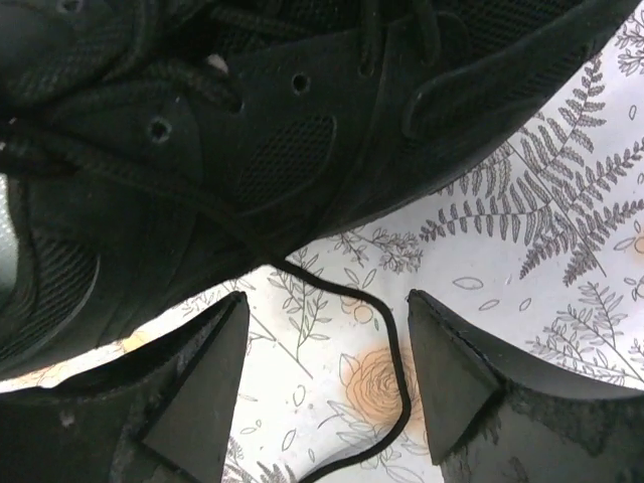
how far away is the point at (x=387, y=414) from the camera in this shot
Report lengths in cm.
About 19.8 centimetres.
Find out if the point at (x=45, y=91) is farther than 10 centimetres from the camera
No.
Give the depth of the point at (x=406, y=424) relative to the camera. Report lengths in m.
About 0.197 metres.
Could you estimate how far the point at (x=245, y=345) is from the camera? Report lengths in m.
About 0.142 metres.
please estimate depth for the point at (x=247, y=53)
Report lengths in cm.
About 8.5 centimetres.
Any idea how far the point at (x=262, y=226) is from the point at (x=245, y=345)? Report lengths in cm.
About 5.1 centimetres.
